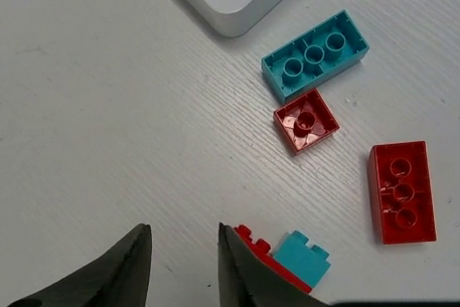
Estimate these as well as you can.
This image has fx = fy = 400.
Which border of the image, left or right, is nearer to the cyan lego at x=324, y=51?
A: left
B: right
B
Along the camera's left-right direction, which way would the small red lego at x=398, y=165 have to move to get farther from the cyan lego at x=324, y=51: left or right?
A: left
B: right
B
